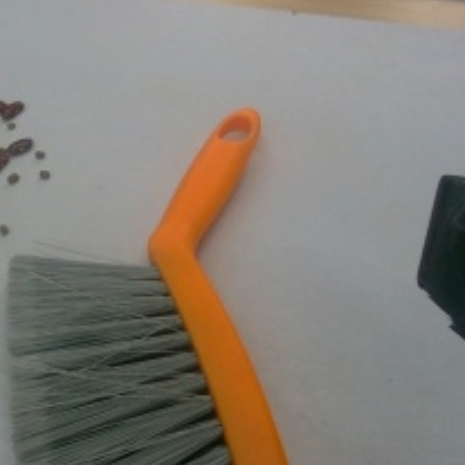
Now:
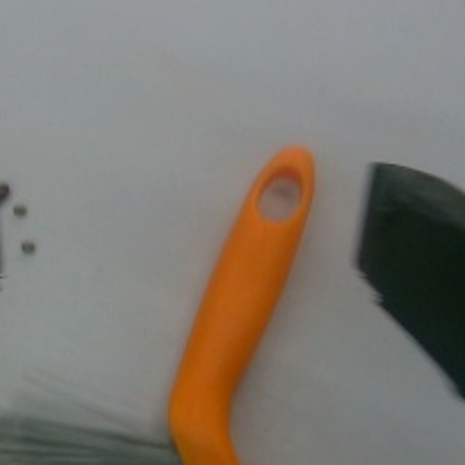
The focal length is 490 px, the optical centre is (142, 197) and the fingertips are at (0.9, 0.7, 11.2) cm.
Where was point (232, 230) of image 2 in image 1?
[200, 150]
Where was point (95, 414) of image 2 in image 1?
[91, 257]
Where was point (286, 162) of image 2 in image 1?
[241, 114]
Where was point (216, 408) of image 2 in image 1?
[188, 240]
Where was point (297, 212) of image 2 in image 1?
[248, 138]
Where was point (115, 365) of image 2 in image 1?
[109, 236]
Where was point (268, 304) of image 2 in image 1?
[227, 188]
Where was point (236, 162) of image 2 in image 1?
[205, 123]
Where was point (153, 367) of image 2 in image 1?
[139, 235]
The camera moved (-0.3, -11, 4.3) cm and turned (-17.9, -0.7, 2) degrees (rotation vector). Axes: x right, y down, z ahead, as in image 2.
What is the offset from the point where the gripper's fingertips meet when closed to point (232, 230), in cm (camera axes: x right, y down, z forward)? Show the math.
In image 1: (200, 150)
Lens distortion: small
Corrected for the turn = (200, 150) rotated by (17.9, 0.7, -2) degrees = (207, -17)
Disparity in y = -17 - 230 = -247 px
Pixels from centre = -17 - 197 = -214 px
Depth = (focal length × move down - pixels from centre × move ahead) / disparity = (490 × (-11) - (-214) × 4.3) / (-247) = (-5390 - (-920.2)) / (-247) = -4469.8 / (-247) = 18.1 cm
Right of the camera = (x - centre x) × depth / focal length = (232 - 142) × 18.1 / 490 = 3.3 cm
Down from the camera = (y - centre y) × depth / focal length = (230 - 197) × 18.1 / 490 = 1.2 cm
Offset = (right, down, depth) - fingertips = (3.3, 1.2, 18.1) - (0.9, 0.7, 11.2) = (2.4, 0.5, 6.9) cm
Would closing now pinch that exact spot? no
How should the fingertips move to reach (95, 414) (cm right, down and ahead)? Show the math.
In image 1: (91, 257)
Lens distortion: small
Corrected for the turn = (91, 257) rotated by (17.9, 0.7, -2) degrees = (96, 104)
Disparity in y = 104 - 414 = -310 px
Pixels from centre = 104 - 197 = -93 px
Depth = (focal length × move down - pixels from centre × move ahead) / disparity = (490 × (-11) - (-93) × 4.3) / (-310) = (-5390 - (-399.9)) / (-310) = -4990.1 / (-310) = 16.1 cm
Right of the camera = (x - centre x) × depth / focal length = (95 - 142) × 16.1 / 490 = -1.5 cm
Down from the camera = (y - centre y) × depth / focal length = (414 - 197) × 16.1 / 490 = 7.1 cm
Offset = (right, down, depth) - fingertips = (-1.5, 7.1, 16.1) - (0.9, 0.7, 11.2) = (-2.4, 6.4, 4.9) cm
Would closing now pinch that exact spot? no
